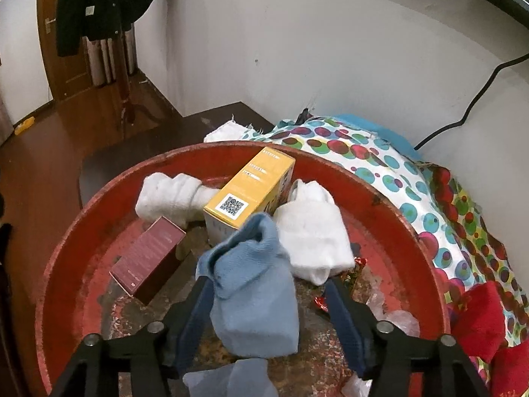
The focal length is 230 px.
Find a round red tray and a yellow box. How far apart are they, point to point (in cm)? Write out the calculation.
Round red tray: pixel (76, 283), depth ≈ 14.0 cm
Yellow box: pixel (256, 189), depth ≈ 16.6 cm
Offset across the image ≈ 17.1 cm
Depth offset = 16.6 - 14.0 = 2.6 cm
Straight-line distance = sqrt(offset across the image^2 + depth offset^2) = sqrt(17.1^2 + 2.6^2) = 17.3 cm
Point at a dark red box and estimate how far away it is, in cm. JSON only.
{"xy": [149, 262], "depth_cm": 14.4}
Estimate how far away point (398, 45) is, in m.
0.235
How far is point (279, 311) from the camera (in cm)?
12.8
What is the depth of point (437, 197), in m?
0.277
